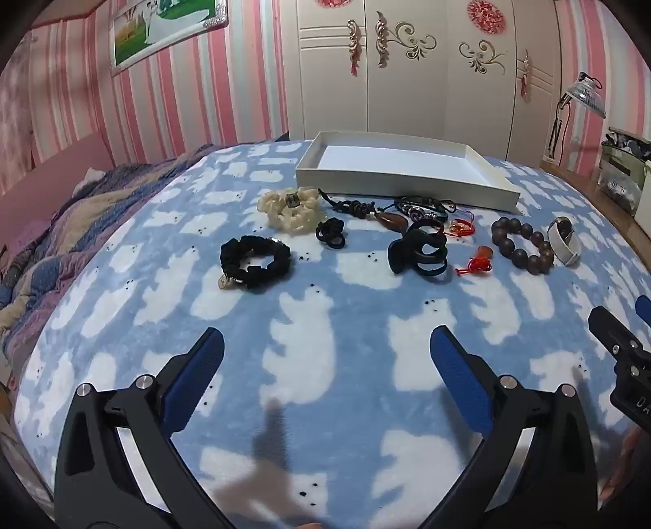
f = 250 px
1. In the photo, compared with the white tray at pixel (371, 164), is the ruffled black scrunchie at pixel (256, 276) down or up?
down
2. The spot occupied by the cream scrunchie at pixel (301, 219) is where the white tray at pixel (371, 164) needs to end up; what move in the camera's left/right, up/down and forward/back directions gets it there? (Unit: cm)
left by 10.6 cm / down by 12.7 cm / back by 16.0 cm
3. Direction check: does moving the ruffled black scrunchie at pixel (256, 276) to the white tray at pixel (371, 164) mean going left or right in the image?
right
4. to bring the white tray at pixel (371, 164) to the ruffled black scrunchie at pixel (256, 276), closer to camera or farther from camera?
closer
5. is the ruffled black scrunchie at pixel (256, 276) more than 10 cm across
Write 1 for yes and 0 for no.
0
